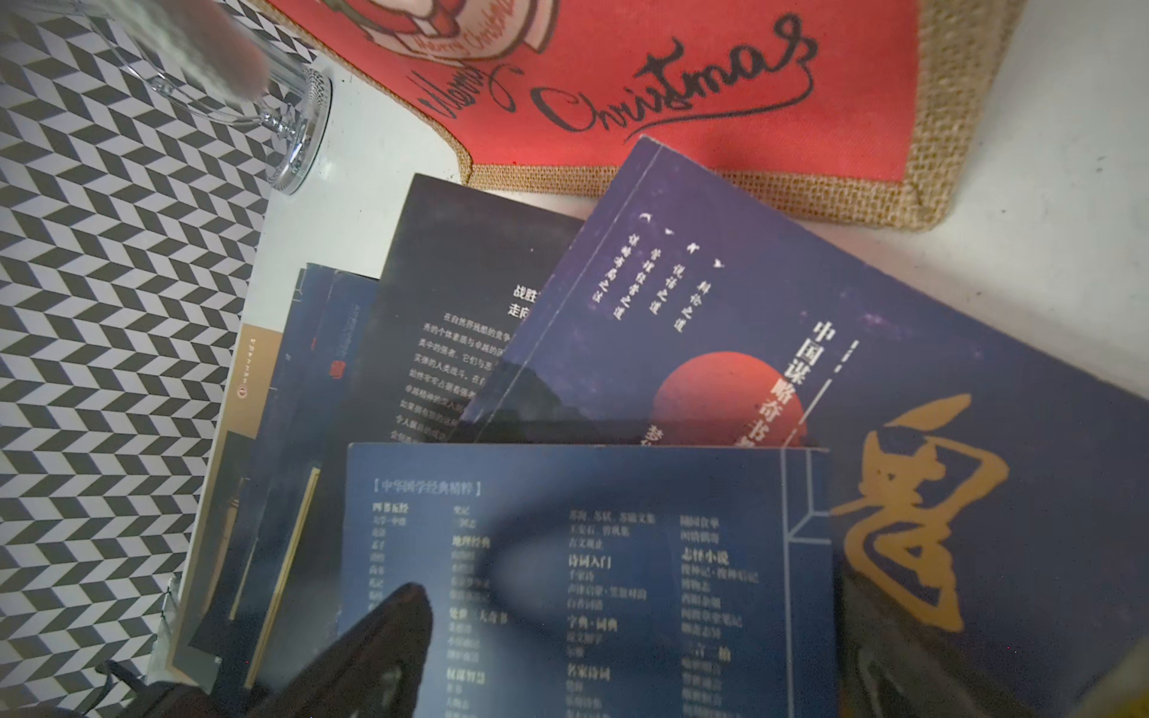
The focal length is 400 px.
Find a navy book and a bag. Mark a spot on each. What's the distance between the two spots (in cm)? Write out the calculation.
Navy book: pixel (624, 574), depth ≈ 9.3 cm
Bag: pixel (820, 98), depth ≈ 10.6 cm
Gap in the image plane ≈ 12.3 cm
Depth gap = 10.6 − 9.3 = 1.3 cm
Total distance = √(gap in the image plane² + depth gap²) = √(12.3² + 1.3²) = 12.4 cm
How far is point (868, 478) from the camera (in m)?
0.088
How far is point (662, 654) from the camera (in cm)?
9.0
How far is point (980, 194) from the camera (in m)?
0.111
